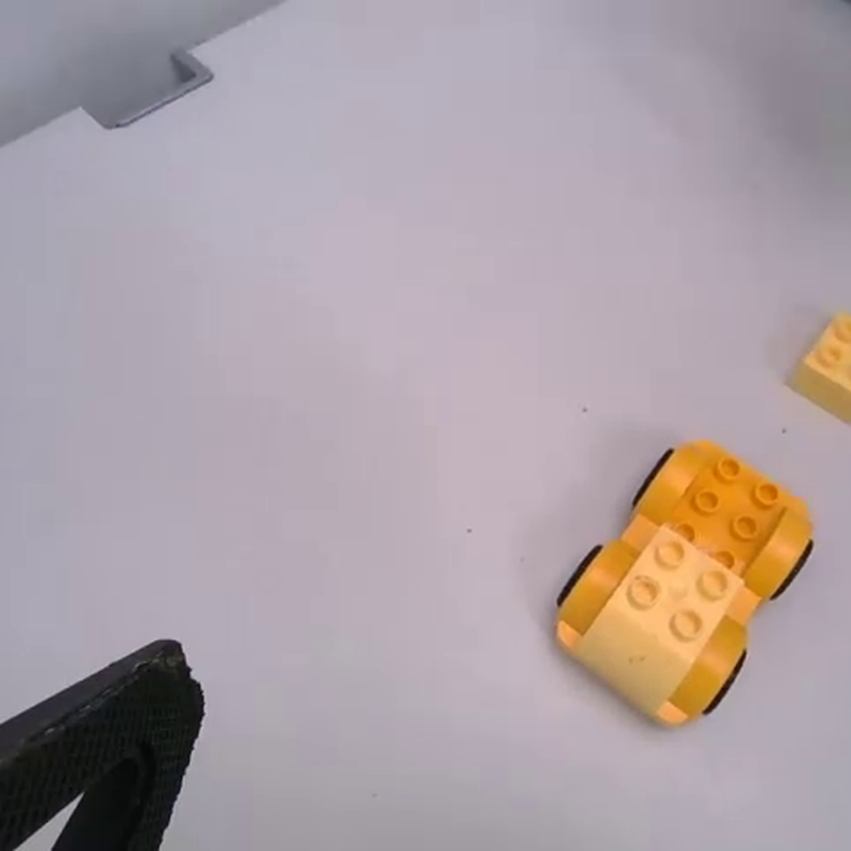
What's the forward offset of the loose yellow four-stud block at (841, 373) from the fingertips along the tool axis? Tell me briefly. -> About 19.3 centimeters.
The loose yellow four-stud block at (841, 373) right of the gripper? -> Yep.
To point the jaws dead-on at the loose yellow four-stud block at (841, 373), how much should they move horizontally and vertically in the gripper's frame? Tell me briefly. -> You'd move 12.9 centimeters to the right and 3.0 centimeters down.
